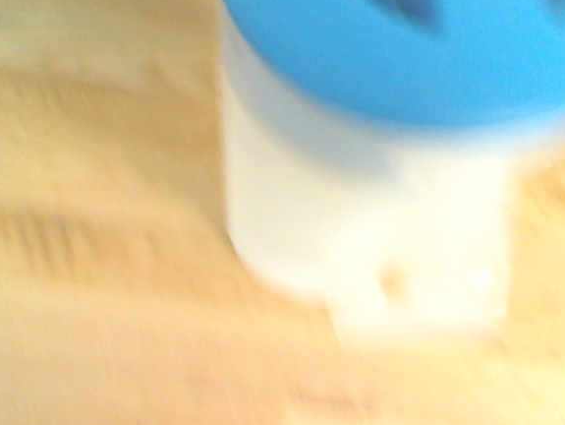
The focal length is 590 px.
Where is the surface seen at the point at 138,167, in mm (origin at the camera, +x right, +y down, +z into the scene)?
(-93, -29, 384)

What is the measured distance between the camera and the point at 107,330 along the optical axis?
0.349 metres

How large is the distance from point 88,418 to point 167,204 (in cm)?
13.2

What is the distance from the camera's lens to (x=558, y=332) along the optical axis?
1.204 feet

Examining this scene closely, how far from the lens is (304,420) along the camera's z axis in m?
0.343

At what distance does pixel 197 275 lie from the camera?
36.1 cm

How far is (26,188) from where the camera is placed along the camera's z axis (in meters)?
0.377

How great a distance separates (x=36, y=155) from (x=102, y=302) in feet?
0.352

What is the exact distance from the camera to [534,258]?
379 millimetres

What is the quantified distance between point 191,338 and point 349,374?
95 millimetres

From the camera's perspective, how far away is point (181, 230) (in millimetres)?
372

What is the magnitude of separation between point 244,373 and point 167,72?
0.680ft

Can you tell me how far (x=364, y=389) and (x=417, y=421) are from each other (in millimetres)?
35

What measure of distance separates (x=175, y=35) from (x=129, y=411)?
25.2 centimetres

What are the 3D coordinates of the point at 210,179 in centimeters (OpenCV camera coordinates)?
(-4.7, -2.1, 38.7)

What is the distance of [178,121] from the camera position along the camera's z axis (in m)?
0.397

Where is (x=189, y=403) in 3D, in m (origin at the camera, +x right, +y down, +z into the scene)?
(-0.053, 0.108, 0.340)

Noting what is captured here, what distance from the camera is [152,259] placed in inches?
14.39
